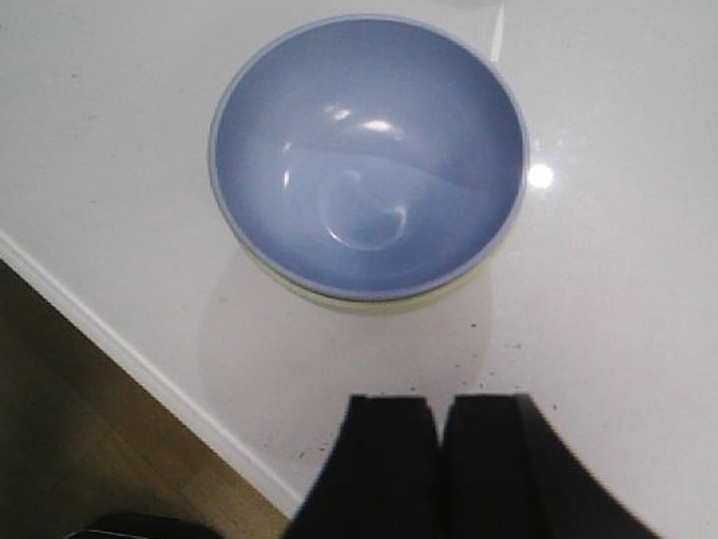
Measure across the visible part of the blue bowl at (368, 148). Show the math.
Actual size ≈ 13.3 cm
Opposite edges: (210, 159), (526, 159)
Size in the image = 526 − 210 = 316 px
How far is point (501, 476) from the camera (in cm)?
9.4
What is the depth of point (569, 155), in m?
0.39
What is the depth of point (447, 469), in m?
0.10
